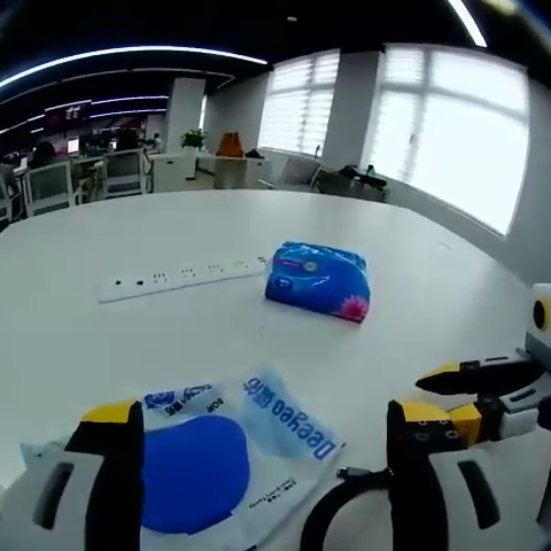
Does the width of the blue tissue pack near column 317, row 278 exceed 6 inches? no
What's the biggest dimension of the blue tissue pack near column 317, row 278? 5.1 inches
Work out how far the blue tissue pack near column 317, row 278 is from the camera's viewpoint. 12.1 inches
